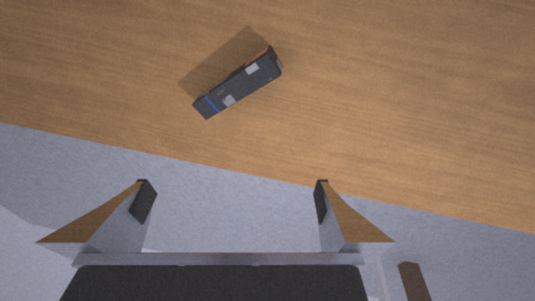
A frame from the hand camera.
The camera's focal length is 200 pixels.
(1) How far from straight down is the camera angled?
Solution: 44 deg.
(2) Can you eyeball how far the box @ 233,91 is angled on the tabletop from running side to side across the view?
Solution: 34 deg.
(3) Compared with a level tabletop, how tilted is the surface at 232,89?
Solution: 0 deg.
